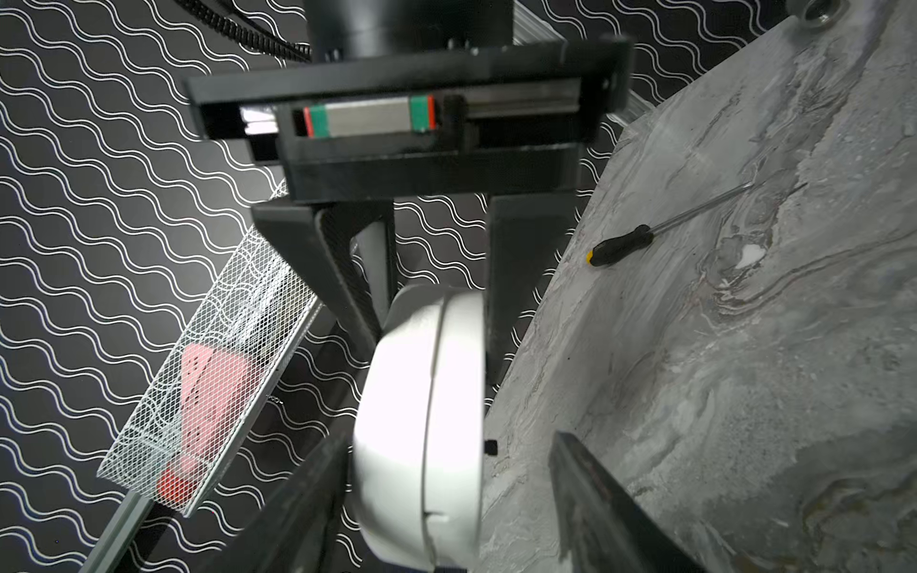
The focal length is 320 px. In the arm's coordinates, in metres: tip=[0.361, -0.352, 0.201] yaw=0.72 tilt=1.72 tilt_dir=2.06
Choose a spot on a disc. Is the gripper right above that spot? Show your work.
Disc: at (422, 420)
Spot straight below the gripper: (451, 452)
Gap right in the picture ≈ 0.004 m
Gap up in the picture ≈ -0.001 m
Picture right, in the arm's axes = (cos(yaw), sin(yaw)) = (cos(0.72), sin(0.72)) = (0.752, 0.659)
Picture up, in the arm's axes = (-sin(yaw), cos(yaw)) = (-0.659, 0.752)
Move = gap right · picture right + gap up · picture up = 0.004 · (0.752, 0.659) + (-0.001) · (-0.659, 0.752) = (0.004, 0.002) m
New position = tip + move = (0.361, -0.352) + (0.004, 0.002) = (0.365, -0.350) m
Length of the move = √(0.004² + 0.002²) = 0.004 m
Lined up (within 0.02 m)? 0.004 < 0.02, so yes
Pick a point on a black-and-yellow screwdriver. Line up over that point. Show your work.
Black-and-yellow screwdriver: at (620, 243)
Spot straight below the gripper: (451, 452)
Gap right in the picture ≈ 0.134 m
Gap up in the picture ≈ 0.304 m
Picture right, in the arm's axes = (cos(yaw), sin(yaw)) = (cos(0.72), sin(0.72)) = (0.752, 0.659)
Picture up, in the arm's axes = (-sin(yaw), cos(yaw)) = (-0.659, 0.752)
Move = gap right · picture right + gap up · picture up = 0.134 · (0.752, 0.659) + 0.304 · (-0.659, 0.752) = (-0.100, 0.317) m
New position = tip + move = (0.361, -0.352) + (-0.100, 0.317) = (0.261, -0.035) m
Length of the move = √((-0.100)² + 0.317²) = 0.332 m
Lined up before moving (within 0.02 m)? 0.332 ≥ 0.02, so no
